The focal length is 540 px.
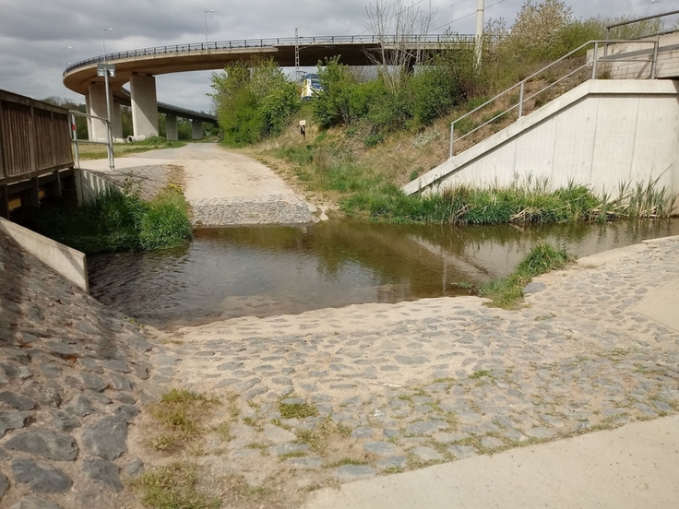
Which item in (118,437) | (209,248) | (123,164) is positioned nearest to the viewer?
(118,437)

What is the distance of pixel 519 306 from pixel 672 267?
326 centimetres

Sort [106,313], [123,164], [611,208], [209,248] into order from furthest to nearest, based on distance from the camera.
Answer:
[123,164], [611,208], [209,248], [106,313]

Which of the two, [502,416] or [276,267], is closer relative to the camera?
[502,416]

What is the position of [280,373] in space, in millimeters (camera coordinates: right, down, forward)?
(-588, 1198, 5438)

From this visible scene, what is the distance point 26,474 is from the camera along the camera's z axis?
3154mm

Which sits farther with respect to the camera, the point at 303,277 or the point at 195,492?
the point at 303,277

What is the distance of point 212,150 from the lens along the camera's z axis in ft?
113

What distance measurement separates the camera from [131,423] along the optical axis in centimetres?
420

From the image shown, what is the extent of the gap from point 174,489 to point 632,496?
2.92m

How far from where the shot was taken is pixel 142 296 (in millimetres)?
9344

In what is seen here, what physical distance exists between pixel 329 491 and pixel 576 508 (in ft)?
5.03

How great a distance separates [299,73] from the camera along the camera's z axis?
46969mm

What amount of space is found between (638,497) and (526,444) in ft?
2.66

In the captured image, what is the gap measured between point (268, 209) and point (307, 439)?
1322cm

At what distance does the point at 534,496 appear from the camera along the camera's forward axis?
345 cm

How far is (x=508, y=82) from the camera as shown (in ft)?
65.3

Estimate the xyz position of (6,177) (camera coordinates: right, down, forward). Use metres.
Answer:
(-5.14, -1.19, 8.38)

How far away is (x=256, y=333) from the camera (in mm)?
7012

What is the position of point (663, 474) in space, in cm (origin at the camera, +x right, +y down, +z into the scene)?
(219, 149, 366)

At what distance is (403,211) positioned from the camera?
16.4m

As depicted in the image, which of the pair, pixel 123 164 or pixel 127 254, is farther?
pixel 123 164

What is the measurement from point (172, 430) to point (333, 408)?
134 centimetres
